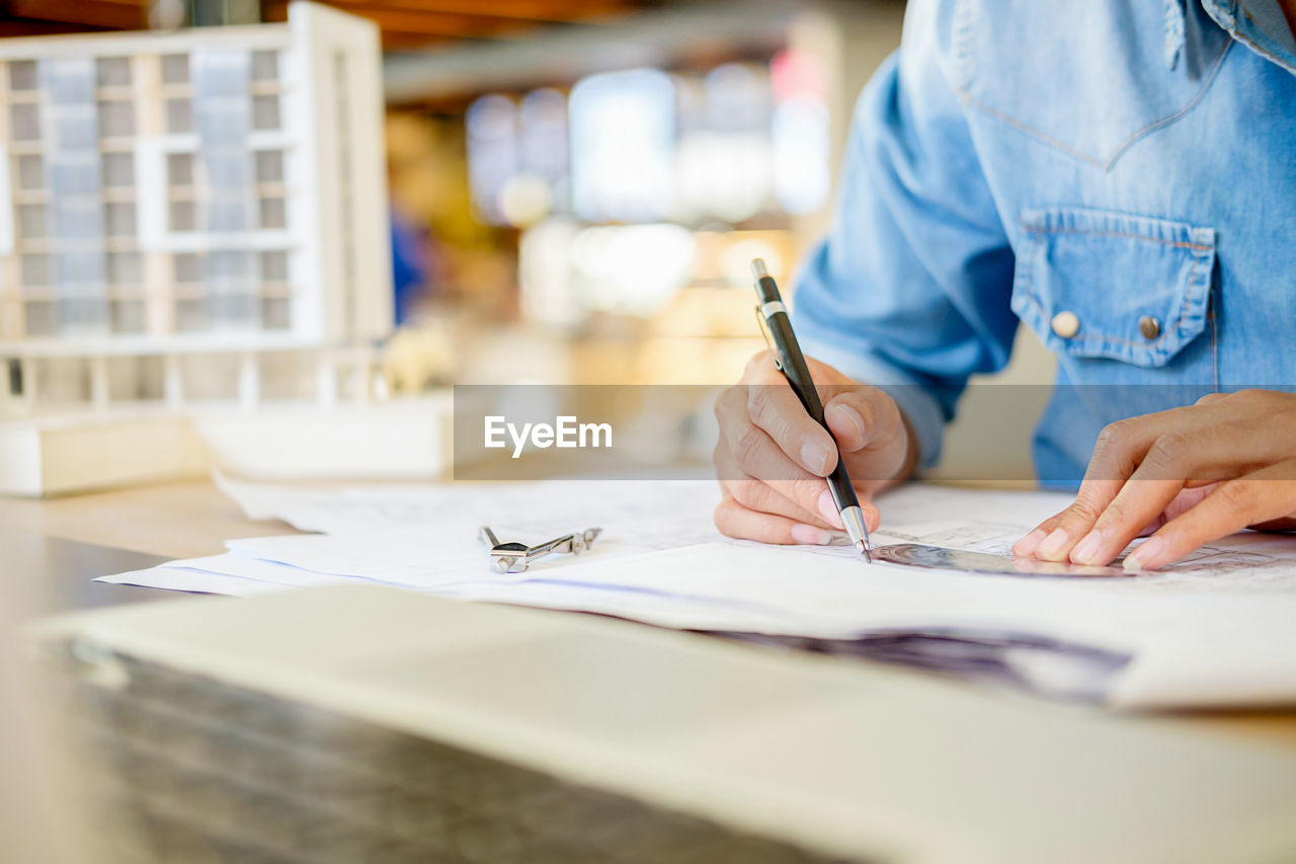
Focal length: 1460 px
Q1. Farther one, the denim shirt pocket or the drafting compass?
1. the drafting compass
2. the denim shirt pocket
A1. 2

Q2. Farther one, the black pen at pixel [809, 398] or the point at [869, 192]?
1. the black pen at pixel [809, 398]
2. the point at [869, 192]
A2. 2

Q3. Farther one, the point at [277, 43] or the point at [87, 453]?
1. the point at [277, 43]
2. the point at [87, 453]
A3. 1

